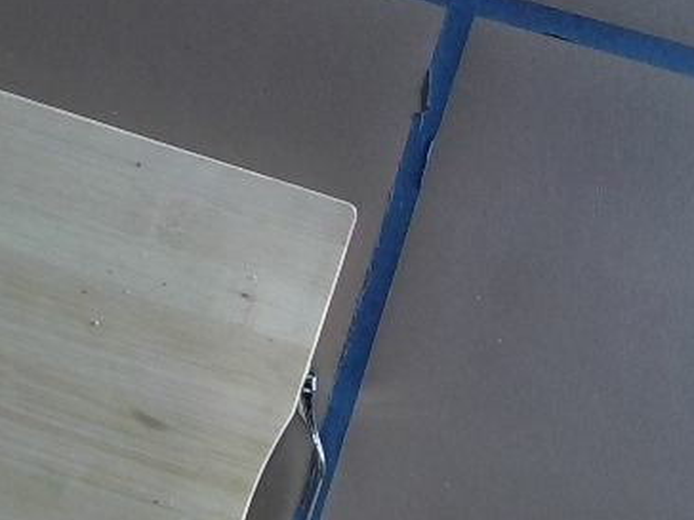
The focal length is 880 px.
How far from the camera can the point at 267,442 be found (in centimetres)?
32.1

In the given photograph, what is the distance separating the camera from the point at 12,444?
1.039ft

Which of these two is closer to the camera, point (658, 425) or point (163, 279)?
point (163, 279)

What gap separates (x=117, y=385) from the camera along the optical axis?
12.52 inches

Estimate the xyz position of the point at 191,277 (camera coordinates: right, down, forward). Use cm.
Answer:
(-5.7, 0.6, 31.9)

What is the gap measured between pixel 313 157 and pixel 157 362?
9.7cm

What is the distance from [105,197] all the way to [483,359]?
0.505ft

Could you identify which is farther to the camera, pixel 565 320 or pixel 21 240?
pixel 565 320

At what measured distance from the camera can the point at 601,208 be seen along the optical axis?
1.109ft

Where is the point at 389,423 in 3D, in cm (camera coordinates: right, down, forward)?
(1.6, 6.3, 33.7)

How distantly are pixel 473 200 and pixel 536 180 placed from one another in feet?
0.081

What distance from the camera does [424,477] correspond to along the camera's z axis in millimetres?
338

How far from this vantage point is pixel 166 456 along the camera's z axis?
31.9cm

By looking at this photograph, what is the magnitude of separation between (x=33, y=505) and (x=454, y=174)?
200mm

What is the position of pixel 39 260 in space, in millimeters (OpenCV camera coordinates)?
(-113, 0, 316)

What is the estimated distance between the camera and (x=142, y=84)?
1.084 feet

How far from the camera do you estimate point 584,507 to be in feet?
1.119

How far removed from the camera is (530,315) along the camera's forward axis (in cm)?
33.8

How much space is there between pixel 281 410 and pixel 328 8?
151mm

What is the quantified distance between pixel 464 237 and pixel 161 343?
0.120 metres
